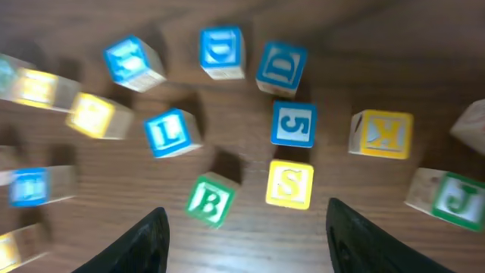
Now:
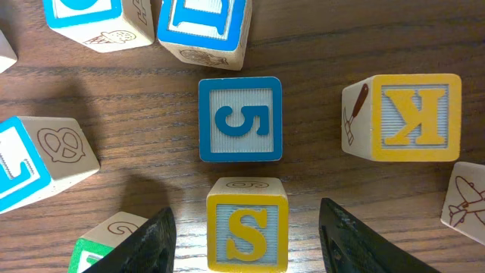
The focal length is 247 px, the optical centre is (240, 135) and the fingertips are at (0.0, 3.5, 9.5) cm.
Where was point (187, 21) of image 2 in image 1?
[272, 72]
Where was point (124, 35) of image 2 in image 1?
[233, 73]
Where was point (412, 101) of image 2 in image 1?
[385, 125]
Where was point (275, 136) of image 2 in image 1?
[310, 134]
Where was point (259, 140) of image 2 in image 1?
[302, 135]
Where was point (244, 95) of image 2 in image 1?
[297, 111]
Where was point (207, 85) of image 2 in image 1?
[278, 104]
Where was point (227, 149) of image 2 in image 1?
[285, 137]
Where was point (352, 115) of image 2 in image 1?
[355, 131]
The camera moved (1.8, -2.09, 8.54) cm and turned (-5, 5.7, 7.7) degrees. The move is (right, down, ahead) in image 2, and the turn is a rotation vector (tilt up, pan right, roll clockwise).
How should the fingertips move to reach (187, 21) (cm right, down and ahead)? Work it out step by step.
Same point in image 1: (272, 72)
Lens distortion: small
Without the rotation = (272, 72) rotated by (5, -5.7, -7.7) degrees = (237, 47)
Parallax in x = 237 - 187 = 50 px
Pixels from centre = 237 - 240 = -3 px
Depth = (focal length · move right - pixels from centre · move ahead) / parallax = (247 · 1.8 - (-3) · 8.54) / 50 = (444.6 - (-25.62)) / 50 = 470.22 / 50 = 9.4 cm
Right of the camera = (x - centre x) · depth / focal length = (187 - 240) · 9.4 / 247 = -2.0 cm
Down from the camera = (y - centre y) · depth / focal length = (21 - 135) · 9.4 / 247 = -4.3 cm
Offset = (right, down, depth) - fingertips = (-2.0, -4.3, 9.4) - (0.0, 3.5, 9.5) = (-2.0, -7.8, -0.1) cm
Between the fingers? no
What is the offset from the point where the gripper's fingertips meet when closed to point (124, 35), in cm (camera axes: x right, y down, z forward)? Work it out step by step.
Same point in image 1: (233, 73)
Lens distortion: small
Without the rotation = (233, 73) rotated by (5, -5.7, -7.7) degrees = (198, 52)
Parallax in x = 198 - 124 = 74 px
Pixels from centre = 198 - 240 = -42 px
Depth = (focal length · move right - pixels from centre · move ahead) / parallax = (247 · 1.8 - (-42) · 8.54) / 74 = (444.6 - (-358.68)) / 74 = 803.28 / 74 = 10.9 cm
Right of the camera = (x - centre x) · depth / focal length = (124 - 240) · 10.9 / 247 = -5.1 cm
Down from the camera = (y - centre y) · depth / focal length = (35 - 135) · 10.9 / 247 = -4.4 cm
Offset = (right, down, depth) - fingertips = (-5.1, -4.4, 10.9) - (0.0, 3.5, 9.5) = (-5.1, -7.9, 1.4) cm
Between the fingers? no
